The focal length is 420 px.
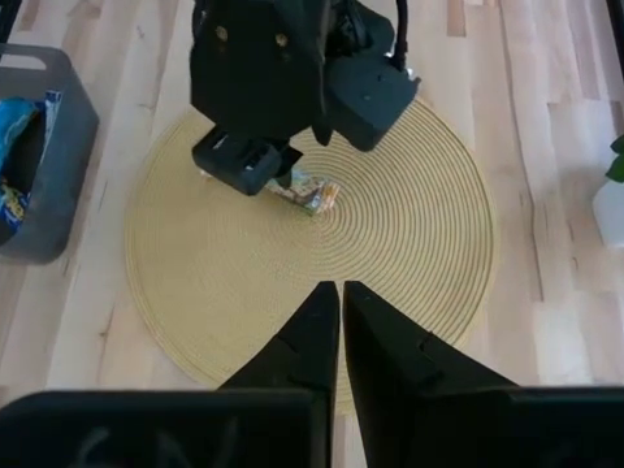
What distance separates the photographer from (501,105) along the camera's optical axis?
1.561ft

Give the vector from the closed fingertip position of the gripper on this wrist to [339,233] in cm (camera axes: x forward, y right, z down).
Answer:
(31.0, 1.8, -1.8)

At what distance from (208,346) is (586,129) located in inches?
18.27

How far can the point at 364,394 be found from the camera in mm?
86

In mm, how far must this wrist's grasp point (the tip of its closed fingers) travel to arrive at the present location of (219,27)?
126

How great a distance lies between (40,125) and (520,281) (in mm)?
509

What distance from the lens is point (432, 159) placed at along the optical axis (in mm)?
449

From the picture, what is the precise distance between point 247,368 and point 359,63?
9.77 inches

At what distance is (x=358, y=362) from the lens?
90 mm

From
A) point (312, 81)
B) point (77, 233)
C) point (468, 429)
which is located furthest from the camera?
point (77, 233)

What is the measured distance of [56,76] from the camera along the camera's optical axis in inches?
16.01

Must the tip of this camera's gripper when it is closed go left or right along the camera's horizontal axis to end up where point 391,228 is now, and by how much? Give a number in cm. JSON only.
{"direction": "right", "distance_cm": 7.0}

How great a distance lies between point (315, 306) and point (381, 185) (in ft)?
1.186

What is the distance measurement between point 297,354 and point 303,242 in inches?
13.68

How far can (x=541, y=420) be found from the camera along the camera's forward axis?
1.42 inches

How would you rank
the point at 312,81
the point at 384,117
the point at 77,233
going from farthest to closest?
the point at 77,233, the point at 384,117, the point at 312,81

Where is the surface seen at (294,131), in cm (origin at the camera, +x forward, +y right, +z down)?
(20.8, -0.9, -5.0)

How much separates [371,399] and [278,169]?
233mm

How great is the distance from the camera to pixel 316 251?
412 millimetres

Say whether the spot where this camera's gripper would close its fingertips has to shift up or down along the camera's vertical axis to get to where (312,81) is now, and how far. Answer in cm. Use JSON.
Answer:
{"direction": "up", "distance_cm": 8.4}

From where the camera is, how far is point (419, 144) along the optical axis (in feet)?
1.489

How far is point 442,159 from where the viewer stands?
17.69 inches

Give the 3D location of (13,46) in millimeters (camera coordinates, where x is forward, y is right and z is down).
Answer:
(382, -275, -173)

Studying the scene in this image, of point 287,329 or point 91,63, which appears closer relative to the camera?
point 287,329

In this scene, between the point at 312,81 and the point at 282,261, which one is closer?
the point at 312,81

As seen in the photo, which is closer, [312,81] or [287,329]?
[287,329]

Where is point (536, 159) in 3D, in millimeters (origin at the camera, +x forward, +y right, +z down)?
(456, 242, -81)
